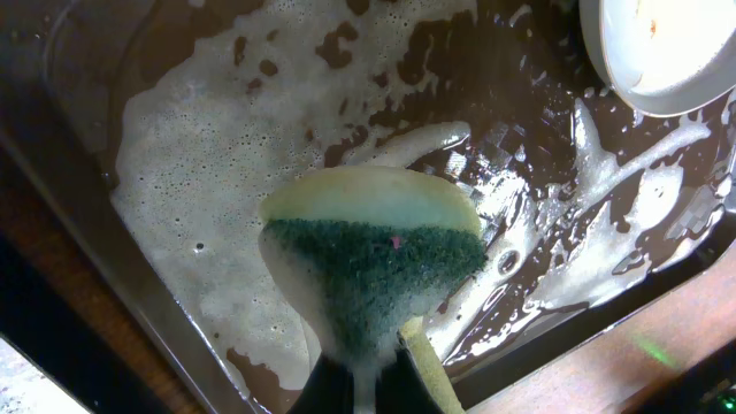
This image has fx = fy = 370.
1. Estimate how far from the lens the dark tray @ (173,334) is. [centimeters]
The depth is 16.6 cm.
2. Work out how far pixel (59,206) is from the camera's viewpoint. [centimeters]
Looks like 13.2 cm.
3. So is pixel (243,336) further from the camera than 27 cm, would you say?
no
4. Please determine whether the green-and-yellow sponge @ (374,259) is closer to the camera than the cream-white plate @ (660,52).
yes
